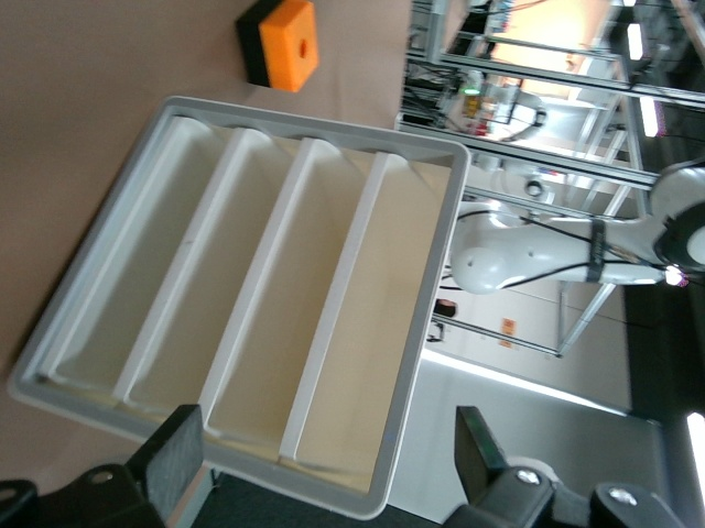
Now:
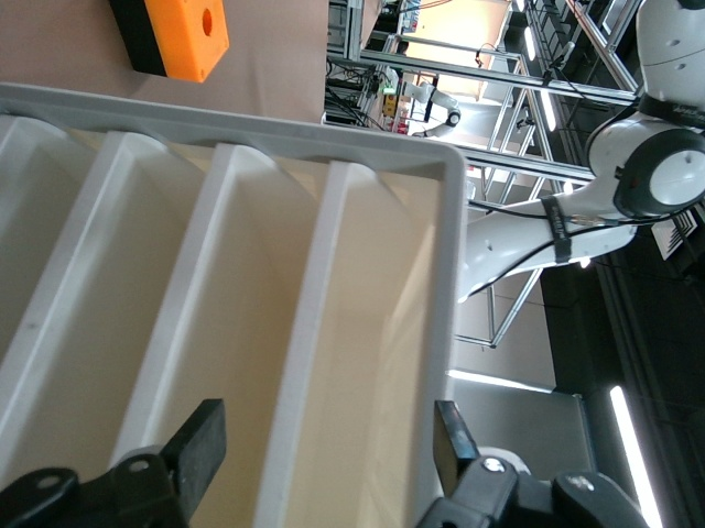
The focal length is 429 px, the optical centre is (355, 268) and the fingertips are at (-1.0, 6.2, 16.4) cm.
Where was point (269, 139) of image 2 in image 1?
[337, 135]
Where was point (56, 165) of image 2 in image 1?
[199, 149]
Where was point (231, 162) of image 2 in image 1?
[311, 150]
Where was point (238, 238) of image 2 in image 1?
[312, 202]
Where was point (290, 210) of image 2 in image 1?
[349, 186]
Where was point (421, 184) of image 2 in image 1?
[442, 171]
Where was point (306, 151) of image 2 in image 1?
[361, 144]
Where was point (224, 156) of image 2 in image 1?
[307, 146]
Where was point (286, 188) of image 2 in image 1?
[348, 170]
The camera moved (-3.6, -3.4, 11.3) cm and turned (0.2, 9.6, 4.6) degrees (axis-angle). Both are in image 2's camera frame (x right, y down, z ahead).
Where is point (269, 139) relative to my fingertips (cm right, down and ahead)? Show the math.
Same point in image 1: (337, 135)
Lens distortion: small
With the camera's turn undone = (337, 135) rotated by (-0.2, -9.6, -4.6) degrees = (253, 138)
Parallax in x = 253 − 269 = -16 px
Pixels from centre = 253 − 355 = -102 px
Depth = (focal length × move right − pixels from centre × move ahead) / parallax = (429 × (-3.6) − (-102) × 11.3) / (-16) = (-1544.4 − (-1152.6)) / (-16) = -391.8 / (-16) = 24.5 cm
Right of the camera = (x − centre x) × depth / focal length = (269 − 355) × 24.5 / 429 = -4.9 cm
Down from the camera = (y − centre y) × depth / focal length = (139 − 268) × 24.5 / 429 = -7.4 cm
Offset = (right, down, depth) − fingertips = (-4.9, -7.4, 24.5) − (-1.0, 6.2, 16.4) = (-3.9, -13.6, 8.1) cm
Between the fingers? no
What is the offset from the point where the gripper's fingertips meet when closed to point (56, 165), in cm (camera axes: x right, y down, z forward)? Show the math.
Same point in image 1: (199, 149)
Lens distortion: small
With the camera's turn undone = (199, 149) rotated by (-0.2, -9.6, -4.6) degrees = (102, 158)
Parallax in x = 102 − 56 = 46 px
Pixels from centre = 102 − 355 = -253 px
Depth = (focal length × move right − pixels from centre × move ahead) / parallax = (429 × (-3.6) − (-253) × 11.3) / 46 = (-1544.4 − (-2858.9)) / 46 = 1314.5 / 46 = 28.6 cm
Right of the camera ≈ -20.2 cm
Down from the camera ≈ -7.0 cm
Offset = (right, down, depth) − fingertips = (-20.2, -7.0, 28.6) − (-1.0, 6.2, 16.4) = (-19.2, -13.2, 12.2) cm
Between the fingers? no
